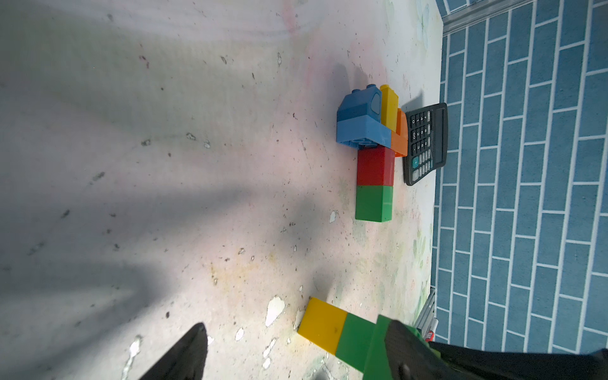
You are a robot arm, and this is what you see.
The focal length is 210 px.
Question: Is the breadth of the yellow brick seen at <321, 325> smaller than 6.7 cm? (Y/N)
Answer: Y

Question: Measure the straight-line distance from the yellow brick seen at <321, 325> to the small green brick seen at <374, 197>.
Answer: Close to 13 cm.

Question: At what distance from the camera does the small green brick seen at <374, 197> appear?
Answer: The depth is 24 cm.

Question: the yellow brick seen at <321, 325> vs the calculator, which is further away
Answer: I'd go with the calculator.

